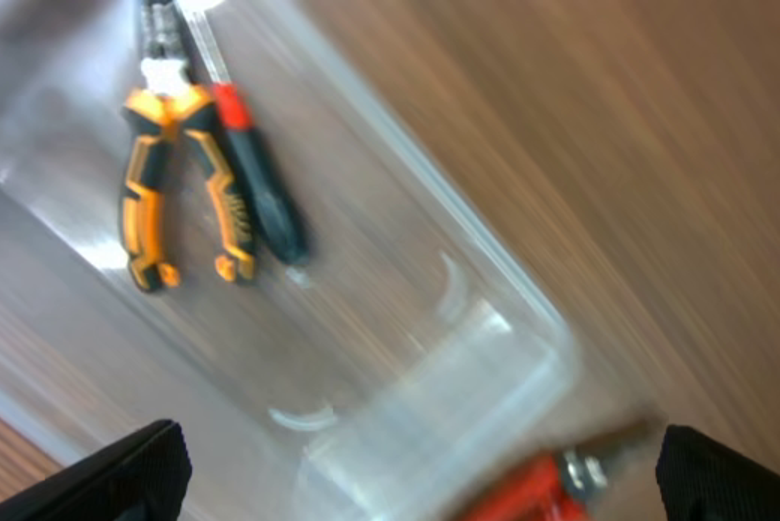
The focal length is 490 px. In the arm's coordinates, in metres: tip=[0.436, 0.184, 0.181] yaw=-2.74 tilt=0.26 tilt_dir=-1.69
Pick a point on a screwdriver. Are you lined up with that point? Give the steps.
Screwdriver: pixel (273, 207)
Where the gripper would land: (383, 262)
Error right in the image: about -0.057 m
Error up in the image: about 0.033 m
Image right, in the arm's axes = (cos(yaw), sin(yaw)) = (cos(-2.74), sin(-2.74)) = (-0.920, -0.391)
Image up, in the arm's axes = (-sin(yaw), cos(yaw)) = (0.391, -0.920)
Move = error right * image right + error up * image up = -0.057 * (-0.920, -0.391) + 0.033 * (0.391, -0.920) = (0.065, -0.008) m
Goal = tip + move = (0.436, 0.184) + (0.065, -0.008) = (0.501, 0.176) m
Length of the move = sqrt(0.065^2 + (-0.008)^2) = 0.065 m
Lined up (within 0.02 m)? 0.065 >= 0.02, so no
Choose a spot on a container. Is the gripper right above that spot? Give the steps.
Container: pixel (354, 376)
Where the gripper would land: (383, 262)
Error right in the image: about -0.019 m
Error up in the image: about -0.070 m
Image right, in the arm's axes = (cos(yaw), sin(yaw)) = (cos(-2.74), sin(-2.74)) = (-0.920, -0.391)
Image up, in the arm's axes = (-sin(yaw), cos(yaw)) = (0.391, -0.920)
Move = error right * image right + error up * image up = -0.019 * (-0.920, -0.391) + (-0.070) * (0.391, -0.920) = (-0.010, 0.072) m
Goal = tip + move = (0.436, 0.184) + (-0.010, 0.072) = (0.426, 0.256) m
Length of the move = sqrt((-0.010)^2 + 0.072^2) = 0.073 m
Lined up (within 0.02 m)? 0.073 >= 0.02, so no
